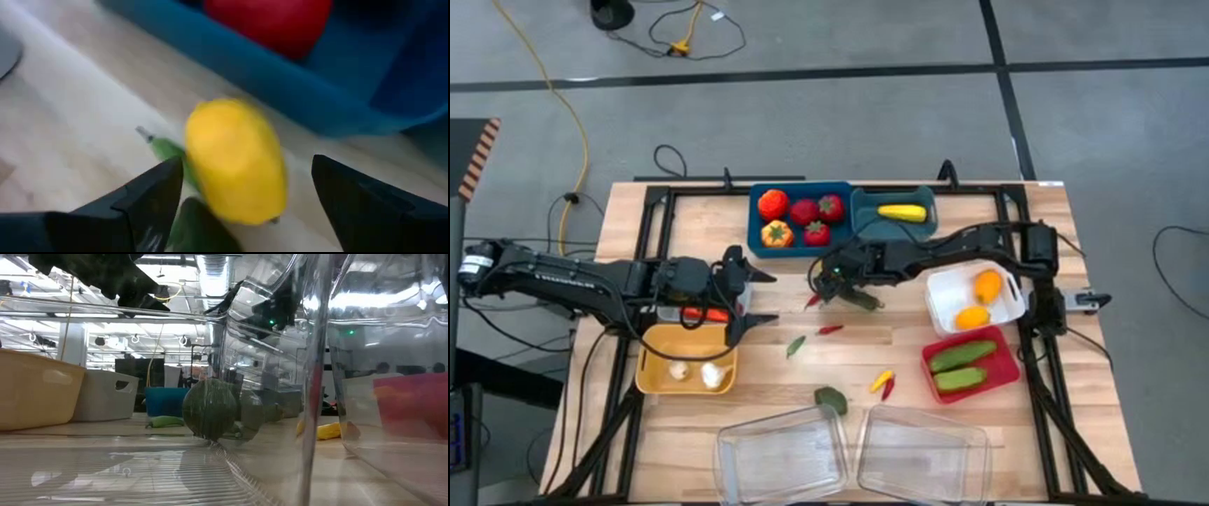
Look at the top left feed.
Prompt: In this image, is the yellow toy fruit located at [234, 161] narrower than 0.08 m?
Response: Yes.

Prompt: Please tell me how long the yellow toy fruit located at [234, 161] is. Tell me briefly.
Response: Looks like 0.058 m.

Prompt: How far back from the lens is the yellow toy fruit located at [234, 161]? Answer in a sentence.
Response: It's roughly 0.093 m from the lens.

